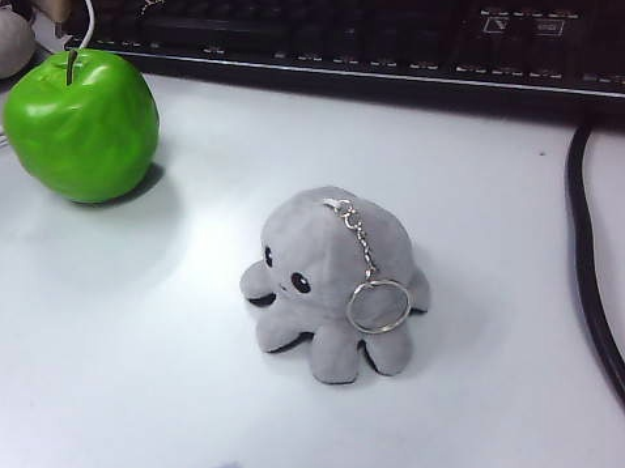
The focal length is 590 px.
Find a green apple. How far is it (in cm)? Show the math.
Location: (80, 119)
Opposite edges: (48, 58), (121, 194)
Apparent size = √((121 − 48)² + (194 − 58)²) = 154 px
True size ≈ 8.3 cm
Distance from the camera = focal length × true size ÷ apparent size = 590 × 8.3 ÷ 154 = 31.8 cm
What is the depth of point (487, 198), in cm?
30.4
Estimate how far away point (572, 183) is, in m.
0.297
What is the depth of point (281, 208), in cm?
24.3
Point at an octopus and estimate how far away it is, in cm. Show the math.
Location: (309, 272)
Opposite edges: (308, 358), (374, 204)
Apparent size = √((374 − 308)² + (358 − 204)²) = 168 px
True size ≈ 6.9 cm
Distance from the camera = focal length × true size ÷ apparent size = 590 × 6.9 ÷ 168 = 24.2 cm
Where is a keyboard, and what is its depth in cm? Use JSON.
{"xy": [487, 21], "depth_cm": 34.7}
